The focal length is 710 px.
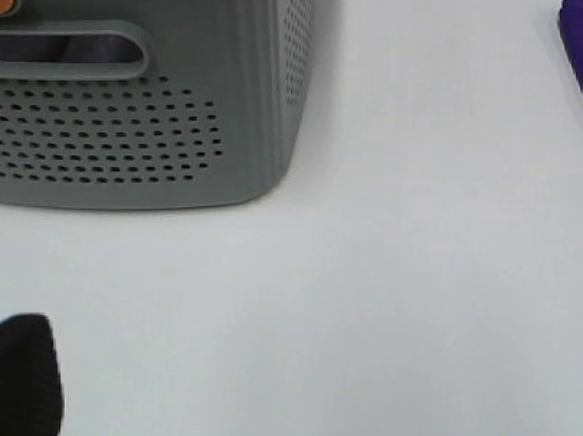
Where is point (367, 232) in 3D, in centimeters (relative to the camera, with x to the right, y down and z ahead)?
(4.7, 0.9, 43.9)

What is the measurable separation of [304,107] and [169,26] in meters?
0.195

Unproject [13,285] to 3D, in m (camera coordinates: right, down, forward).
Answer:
(-0.159, 0.038, 0.426)

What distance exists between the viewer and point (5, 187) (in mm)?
441

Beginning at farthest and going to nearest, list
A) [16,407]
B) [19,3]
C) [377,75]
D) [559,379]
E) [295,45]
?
1. [377,75]
2. [295,45]
3. [559,379]
4. [19,3]
5. [16,407]

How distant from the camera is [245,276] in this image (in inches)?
16.63

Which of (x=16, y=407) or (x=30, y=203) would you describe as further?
(x=30, y=203)

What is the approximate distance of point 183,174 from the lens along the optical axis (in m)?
0.419

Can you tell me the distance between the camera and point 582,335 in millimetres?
390

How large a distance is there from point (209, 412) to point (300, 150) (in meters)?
0.186

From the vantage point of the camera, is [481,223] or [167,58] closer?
[167,58]

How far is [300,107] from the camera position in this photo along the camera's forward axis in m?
0.487

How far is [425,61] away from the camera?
535mm

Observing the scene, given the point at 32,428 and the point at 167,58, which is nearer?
the point at 32,428

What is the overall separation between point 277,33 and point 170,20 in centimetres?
5.8

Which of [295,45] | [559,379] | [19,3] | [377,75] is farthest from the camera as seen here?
[377,75]

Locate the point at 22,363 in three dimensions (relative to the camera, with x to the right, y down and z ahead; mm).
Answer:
(-40, 22, 113)

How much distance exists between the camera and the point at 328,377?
1.256ft

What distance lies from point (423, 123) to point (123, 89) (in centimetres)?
22.3

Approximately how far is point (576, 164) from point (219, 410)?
0.912 ft

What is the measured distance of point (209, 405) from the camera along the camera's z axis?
14.86 inches

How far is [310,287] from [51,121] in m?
0.169

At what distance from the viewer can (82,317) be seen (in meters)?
0.411
